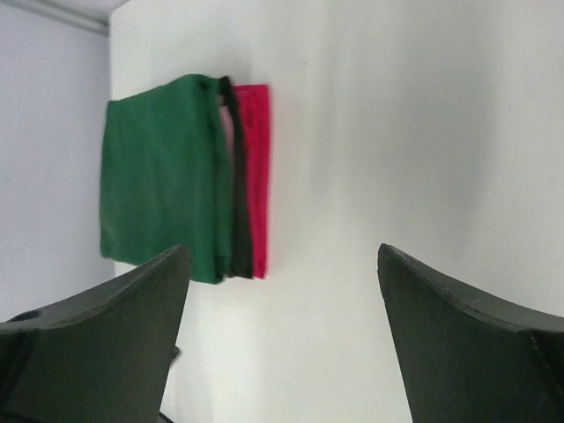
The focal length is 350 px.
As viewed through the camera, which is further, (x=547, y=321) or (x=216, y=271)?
(x=216, y=271)

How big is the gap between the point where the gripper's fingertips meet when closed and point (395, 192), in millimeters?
189

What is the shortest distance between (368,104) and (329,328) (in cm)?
22.7

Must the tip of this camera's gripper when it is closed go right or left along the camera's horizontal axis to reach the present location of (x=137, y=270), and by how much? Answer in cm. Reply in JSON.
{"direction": "left", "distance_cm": 4.7}

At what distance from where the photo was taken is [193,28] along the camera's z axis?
18.89 inches

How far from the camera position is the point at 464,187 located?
0.271 metres

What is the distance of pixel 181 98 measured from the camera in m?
0.335

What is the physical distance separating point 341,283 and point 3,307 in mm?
579

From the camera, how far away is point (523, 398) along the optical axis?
0.062m

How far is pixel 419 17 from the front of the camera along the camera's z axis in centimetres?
29.4

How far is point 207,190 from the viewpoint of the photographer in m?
0.334

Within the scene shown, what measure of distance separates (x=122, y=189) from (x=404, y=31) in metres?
0.354

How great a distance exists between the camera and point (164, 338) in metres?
0.117

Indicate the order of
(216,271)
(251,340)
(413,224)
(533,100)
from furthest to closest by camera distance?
(251,340) → (216,271) → (413,224) → (533,100)

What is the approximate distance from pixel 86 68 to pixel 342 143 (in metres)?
0.562

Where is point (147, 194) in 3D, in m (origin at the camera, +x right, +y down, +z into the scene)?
(-0.156, -0.016, 0.388)

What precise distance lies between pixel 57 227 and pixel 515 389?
0.721 meters

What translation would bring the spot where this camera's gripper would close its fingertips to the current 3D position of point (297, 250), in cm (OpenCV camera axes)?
(1.4, 2.9, 22.8)

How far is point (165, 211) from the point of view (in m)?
0.370

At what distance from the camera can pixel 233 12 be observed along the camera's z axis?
43.4 centimetres

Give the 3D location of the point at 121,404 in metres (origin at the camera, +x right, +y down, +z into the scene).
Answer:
(-0.042, 0.051, 0.087)

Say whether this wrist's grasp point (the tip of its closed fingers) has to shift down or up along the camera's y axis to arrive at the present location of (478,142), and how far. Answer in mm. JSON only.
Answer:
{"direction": "up", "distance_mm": 68}

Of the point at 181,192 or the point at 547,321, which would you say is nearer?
the point at 547,321

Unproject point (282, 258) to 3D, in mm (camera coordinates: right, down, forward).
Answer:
(-4, 57, 392)

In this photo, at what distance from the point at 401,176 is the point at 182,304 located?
0.752 feet

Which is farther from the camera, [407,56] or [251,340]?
[251,340]

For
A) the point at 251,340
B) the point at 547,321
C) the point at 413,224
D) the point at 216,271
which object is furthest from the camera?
the point at 251,340
